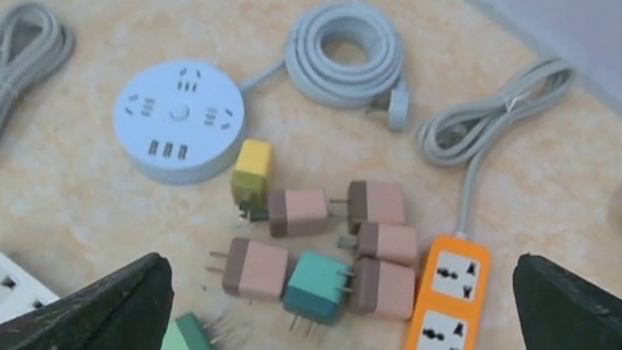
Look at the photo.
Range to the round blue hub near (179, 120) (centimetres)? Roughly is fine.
The camera is 48cm from the round blue hub near (179, 120).
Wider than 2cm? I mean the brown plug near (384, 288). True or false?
true
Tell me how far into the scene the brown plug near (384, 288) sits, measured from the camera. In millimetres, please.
About 437mm.
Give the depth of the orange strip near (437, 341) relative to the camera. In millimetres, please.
Looks like 427mm.
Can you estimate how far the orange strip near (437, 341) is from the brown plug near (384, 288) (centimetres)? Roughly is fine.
Straight line: 6cm.
